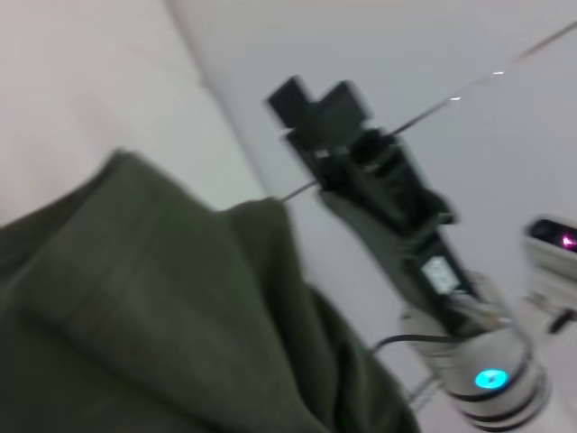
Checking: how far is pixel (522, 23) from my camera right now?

Around 61.3 centimeters

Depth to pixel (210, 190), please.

Around 56.7 centimeters

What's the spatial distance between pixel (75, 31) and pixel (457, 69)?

Around 41.0 centimeters

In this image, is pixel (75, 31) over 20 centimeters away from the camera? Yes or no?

Yes

